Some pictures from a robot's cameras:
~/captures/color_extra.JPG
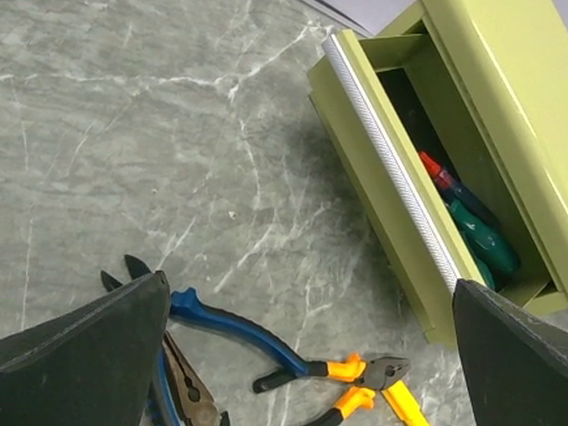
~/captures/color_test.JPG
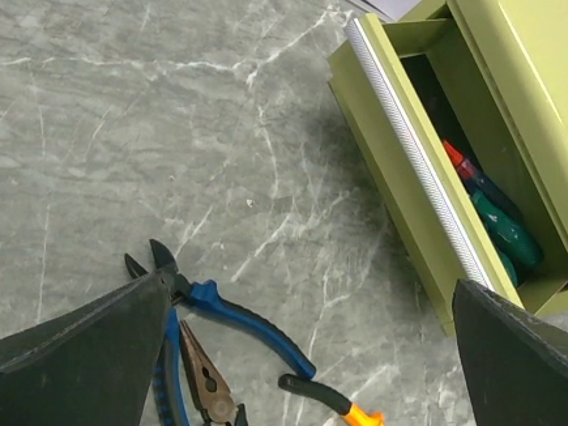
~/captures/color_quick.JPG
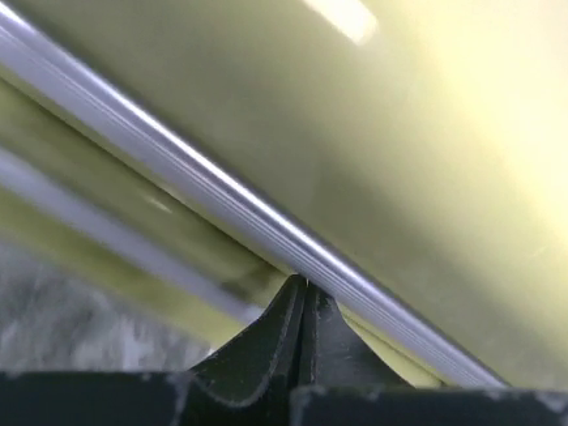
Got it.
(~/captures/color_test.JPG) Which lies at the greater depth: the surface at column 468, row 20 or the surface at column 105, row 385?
the surface at column 468, row 20
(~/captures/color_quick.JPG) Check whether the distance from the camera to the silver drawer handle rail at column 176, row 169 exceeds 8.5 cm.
yes
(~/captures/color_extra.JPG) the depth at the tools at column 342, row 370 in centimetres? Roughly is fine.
39 cm
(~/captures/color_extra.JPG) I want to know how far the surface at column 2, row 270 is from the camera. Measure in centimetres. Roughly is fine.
31 cm
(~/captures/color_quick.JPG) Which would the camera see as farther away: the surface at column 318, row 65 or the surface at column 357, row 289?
the surface at column 357, row 289
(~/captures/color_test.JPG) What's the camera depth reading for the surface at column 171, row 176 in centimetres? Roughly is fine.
37 cm
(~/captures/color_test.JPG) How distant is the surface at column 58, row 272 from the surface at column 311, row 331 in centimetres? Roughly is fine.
18 cm
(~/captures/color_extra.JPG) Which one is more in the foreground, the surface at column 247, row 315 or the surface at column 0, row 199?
the surface at column 0, row 199
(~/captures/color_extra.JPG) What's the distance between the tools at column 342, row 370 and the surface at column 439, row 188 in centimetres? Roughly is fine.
17 cm
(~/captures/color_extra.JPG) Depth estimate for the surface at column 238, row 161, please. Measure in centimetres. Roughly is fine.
43 cm
